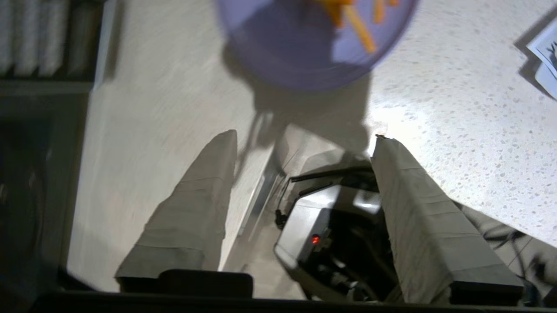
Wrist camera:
the spot at pixel (102,191) observed depth - 0.409 m.
depth of the spot at pixel (154,72) - 0.344 m.
distance between the spot at pixel (154,72) and the spot at pixel (273,39) - 0.154 m.
the spot at pixel (273,39) z distance from camera - 0.304 m.
the spot at pixel (309,49) depth (from camera) - 0.301 m.
depth at the spot at pixel (342,44) - 0.293 m.
the spot at pixel (387,90) z distance from camera - 0.298 m.
